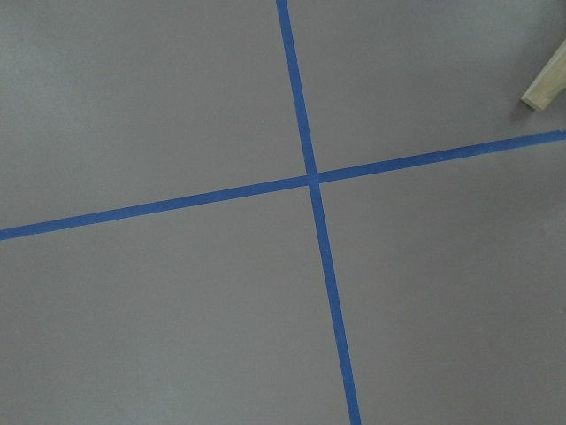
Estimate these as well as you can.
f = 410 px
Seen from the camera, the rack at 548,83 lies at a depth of 36cm.
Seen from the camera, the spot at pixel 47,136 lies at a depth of 41cm.
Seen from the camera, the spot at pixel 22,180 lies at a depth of 41cm.
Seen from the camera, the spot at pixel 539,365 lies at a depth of 39cm.
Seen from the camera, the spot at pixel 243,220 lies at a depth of 40cm.
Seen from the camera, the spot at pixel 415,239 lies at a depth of 39cm.
